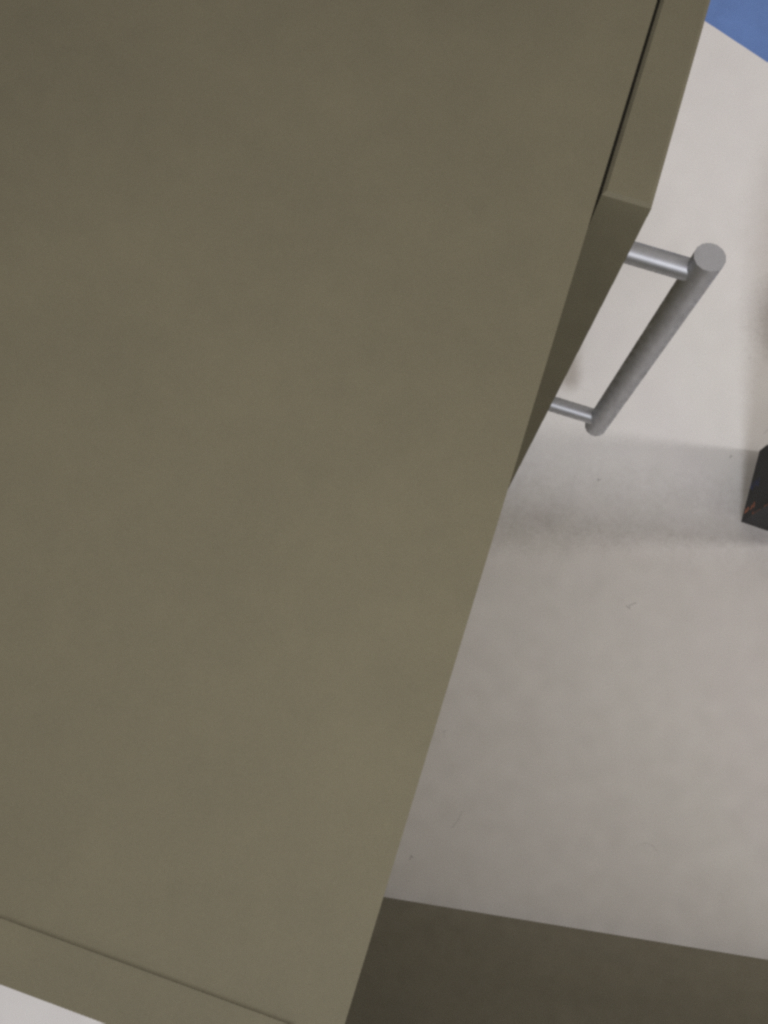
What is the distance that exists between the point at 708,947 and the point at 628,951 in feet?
0.230

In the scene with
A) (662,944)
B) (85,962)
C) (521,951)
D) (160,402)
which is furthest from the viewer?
(662,944)

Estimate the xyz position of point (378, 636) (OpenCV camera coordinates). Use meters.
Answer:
(-0.001, 0.029, 0.207)

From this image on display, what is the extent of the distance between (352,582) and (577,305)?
0.464ft

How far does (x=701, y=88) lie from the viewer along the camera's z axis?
0.568 meters

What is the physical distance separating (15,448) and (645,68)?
0.202 metres

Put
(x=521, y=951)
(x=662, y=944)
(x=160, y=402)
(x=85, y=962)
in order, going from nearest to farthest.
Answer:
(x=85, y=962), (x=160, y=402), (x=521, y=951), (x=662, y=944)

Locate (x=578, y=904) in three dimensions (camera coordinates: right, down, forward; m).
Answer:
(0.096, 0.194, 0.436)

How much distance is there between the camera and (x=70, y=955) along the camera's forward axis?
187mm

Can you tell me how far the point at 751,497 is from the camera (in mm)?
486

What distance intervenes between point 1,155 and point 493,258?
137 millimetres

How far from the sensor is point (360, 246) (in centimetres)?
23.5

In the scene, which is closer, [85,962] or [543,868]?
[85,962]

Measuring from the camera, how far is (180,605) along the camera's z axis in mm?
208

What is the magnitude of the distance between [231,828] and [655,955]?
0.909ft

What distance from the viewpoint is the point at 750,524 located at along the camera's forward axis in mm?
488

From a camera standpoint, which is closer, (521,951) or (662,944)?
(521,951)

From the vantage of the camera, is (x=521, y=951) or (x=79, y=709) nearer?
(x=79, y=709)

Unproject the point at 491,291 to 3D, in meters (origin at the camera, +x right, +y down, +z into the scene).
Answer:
(0.028, -0.058, 0.232)

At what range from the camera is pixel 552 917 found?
43.4cm

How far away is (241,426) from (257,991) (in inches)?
5.02

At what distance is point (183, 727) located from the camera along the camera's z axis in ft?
0.658

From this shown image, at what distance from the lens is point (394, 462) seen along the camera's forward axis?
0.219m
